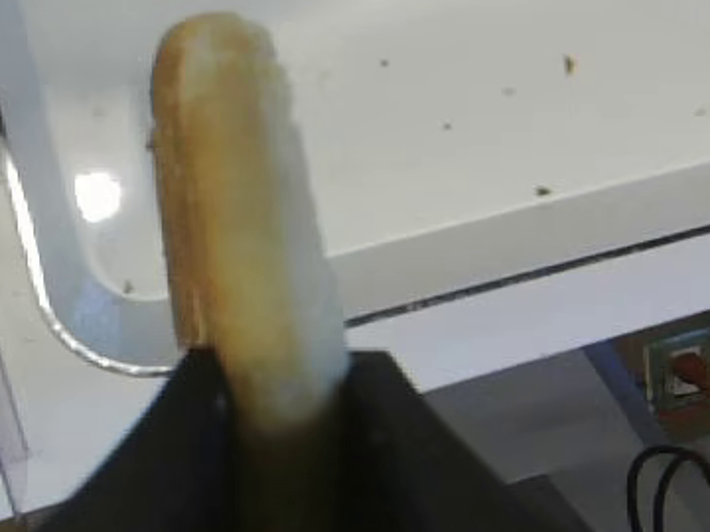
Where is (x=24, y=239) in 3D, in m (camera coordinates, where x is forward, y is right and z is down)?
(0.223, -0.078, -0.006)

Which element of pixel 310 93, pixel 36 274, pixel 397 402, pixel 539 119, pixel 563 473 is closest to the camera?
pixel 397 402

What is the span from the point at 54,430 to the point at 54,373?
0.66 inches

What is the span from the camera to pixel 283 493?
111 mm

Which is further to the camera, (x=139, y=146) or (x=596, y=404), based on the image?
(x=596, y=404)

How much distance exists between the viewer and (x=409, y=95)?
0.256 meters

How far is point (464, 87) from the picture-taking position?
0.260m

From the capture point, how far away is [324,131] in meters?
0.253

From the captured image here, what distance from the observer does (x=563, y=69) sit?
26.7cm

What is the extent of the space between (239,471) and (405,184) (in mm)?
163

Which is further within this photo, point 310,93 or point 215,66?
point 310,93

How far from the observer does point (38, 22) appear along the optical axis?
0.727 ft

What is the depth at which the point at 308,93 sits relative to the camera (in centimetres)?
24.8

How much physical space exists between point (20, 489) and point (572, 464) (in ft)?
1.432

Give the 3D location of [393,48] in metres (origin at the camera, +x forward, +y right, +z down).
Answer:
(0.251, 0.010, -0.057)

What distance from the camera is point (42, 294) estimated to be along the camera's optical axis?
224mm

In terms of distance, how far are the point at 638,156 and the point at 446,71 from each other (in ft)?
0.215

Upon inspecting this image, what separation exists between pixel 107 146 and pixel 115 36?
28 millimetres

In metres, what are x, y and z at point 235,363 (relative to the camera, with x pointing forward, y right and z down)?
(0.109, -0.014, 0.011)

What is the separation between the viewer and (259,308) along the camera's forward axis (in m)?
0.110

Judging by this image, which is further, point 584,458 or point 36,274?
point 584,458

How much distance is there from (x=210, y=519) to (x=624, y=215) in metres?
0.205

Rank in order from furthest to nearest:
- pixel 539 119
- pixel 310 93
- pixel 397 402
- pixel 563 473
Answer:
pixel 563 473 > pixel 539 119 > pixel 310 93 > pixel 397 402
